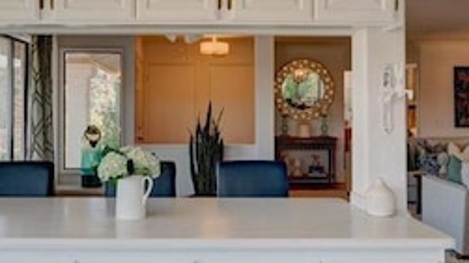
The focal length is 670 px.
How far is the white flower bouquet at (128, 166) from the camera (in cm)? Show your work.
Edge pixels: (97, 168), (160, 162)
Real size ~ 28.4 cm
Size in the image = sqrt((160 - 97)**2 + (168 - 162)**2) = 63 px
Depth = focal length * real size / size in the image = 670 * 28.4 / 63 = 302.0 cm
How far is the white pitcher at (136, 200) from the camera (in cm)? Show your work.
Edge pixels: (133, 174), (133, 220)
Real size ~ 20.5 cm
Size in the image = 220 - 174 = 46 px
Depth = focal length * real size / size in the image = 670 * 20.5 / 46 = 298.6 cm
